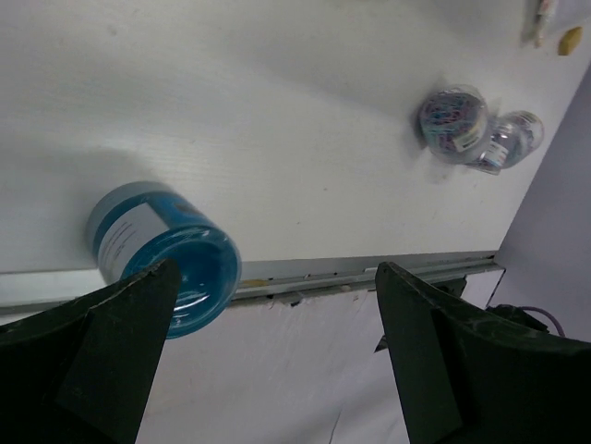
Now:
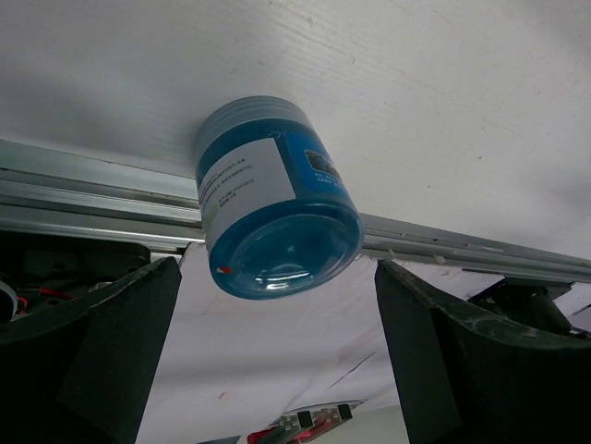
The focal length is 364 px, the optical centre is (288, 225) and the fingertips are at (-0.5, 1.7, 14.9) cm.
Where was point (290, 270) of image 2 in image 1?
[190, 298]
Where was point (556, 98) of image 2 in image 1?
[352, 133]
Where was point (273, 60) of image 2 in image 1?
[131, 156]
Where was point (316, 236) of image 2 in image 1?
[201, 261]
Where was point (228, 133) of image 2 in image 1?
[110, 212]
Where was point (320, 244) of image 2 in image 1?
[208, 269]
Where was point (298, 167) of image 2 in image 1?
[168, 213]
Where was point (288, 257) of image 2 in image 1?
[185, 286]
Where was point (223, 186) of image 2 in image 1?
[115, 245]
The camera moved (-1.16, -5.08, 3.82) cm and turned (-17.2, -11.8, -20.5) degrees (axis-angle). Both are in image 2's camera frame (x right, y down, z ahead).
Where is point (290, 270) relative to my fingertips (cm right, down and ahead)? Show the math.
Match in image 1: (190, 298)
Lens distortion: small
With the camera's turn undone = (190, 298) rotated by (17.2, 11.8, 20.5) degrees = (267, 165)
Parallax in y = 165 − 270 = -105 px
Pixels from centre = 165 − 225 = -60 px
Depth = (focal length × move down − pixels from centre × move ahead) / parallax = (364 × (-5.08) − (-60) × 3.82) / (-105) = (-1849.12 − (-229.2)) / (-105) = -1619.92 / (-105) = 15.4 cm
Right of the camera = (x − centre x) × depth / focal length = (290 − 288) × 15.4 / 364 = 0.1 cm
Down from the camera = (y − centre y) × depth / focal length = (270 − 225) × 15.4 / 364 = 1.9 cm
From the fingertips = (right, down, depth) − fingertips = (0.1, 1.9, 15.4) − (-0.5, 1.7, 14.9) = (0.6, 0.2, 0.5) cm
Between the fingers? yes
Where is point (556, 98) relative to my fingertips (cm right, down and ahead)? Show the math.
Match in image 1: (352, 133)
Lens distortion: small
With the camera's turn undone = (352, 133) rotated by (17.2, 11.8, 20.5) degrees = (503, 44)
Parallax in y = 44 − 98 = -54 px
Pixels from centre = 44 − 225 = -181 px
Depth = (focal length × move down − pixels from centre × move ahead) / parallax = (364 × (-5.08) − (-181) × 3.82) / (-54) = (-1849.12 − (-691.42)) / (-54) = -1157.7 / (-54) = 21.4 cm
Right of the camera ≈ 16.0 cm
Down from the camera ≈ -7.6 cm
From the fingertips = (right, down, depth) − fingertips = (16.0, -7.6, 21.4) − (-0.5, 1.7, 14.9) = (16.5, -9.3, 6.5) cm
Between the fingers? no
